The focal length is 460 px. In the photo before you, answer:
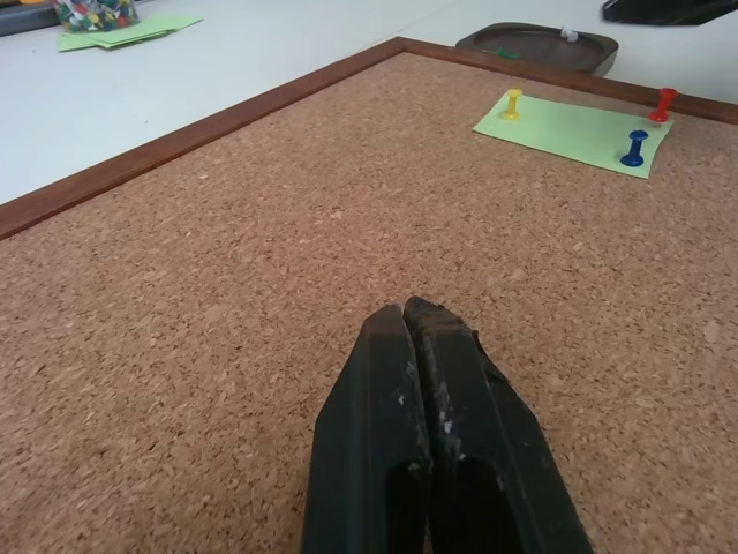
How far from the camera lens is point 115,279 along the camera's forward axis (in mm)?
133

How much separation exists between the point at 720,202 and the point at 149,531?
0.634 feet

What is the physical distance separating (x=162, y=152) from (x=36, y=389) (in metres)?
0.11

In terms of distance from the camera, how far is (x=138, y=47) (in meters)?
0.34

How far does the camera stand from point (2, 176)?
7.79 inches

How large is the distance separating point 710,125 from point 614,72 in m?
0.10

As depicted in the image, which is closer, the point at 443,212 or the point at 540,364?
the point at 540,364

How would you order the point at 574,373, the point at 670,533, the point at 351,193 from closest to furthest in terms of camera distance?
the point at 670,533, the point at 574,373, the point at 351,193

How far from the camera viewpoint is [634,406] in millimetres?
100

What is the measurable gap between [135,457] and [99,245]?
0.08m

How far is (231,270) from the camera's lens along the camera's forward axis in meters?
0.13

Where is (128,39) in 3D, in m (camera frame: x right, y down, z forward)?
(-0.186, -0.187, 0.346)

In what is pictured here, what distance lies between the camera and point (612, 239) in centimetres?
14.2

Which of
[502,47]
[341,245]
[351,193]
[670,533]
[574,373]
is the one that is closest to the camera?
[670,533]

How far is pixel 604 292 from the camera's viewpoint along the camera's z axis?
0.12 metres

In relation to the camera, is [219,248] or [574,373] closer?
[574,373]

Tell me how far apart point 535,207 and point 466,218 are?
2.6cm

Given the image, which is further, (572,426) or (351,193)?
(351,193)

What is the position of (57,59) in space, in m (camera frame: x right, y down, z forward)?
(-0.225, -0.160, 0.323)

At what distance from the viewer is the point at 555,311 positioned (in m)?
0.12

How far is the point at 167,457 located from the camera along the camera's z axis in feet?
0.31

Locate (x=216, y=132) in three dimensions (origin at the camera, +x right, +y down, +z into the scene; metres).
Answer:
(-0.067, -0.066, 0.200)

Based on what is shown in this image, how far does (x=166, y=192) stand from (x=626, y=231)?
161mm
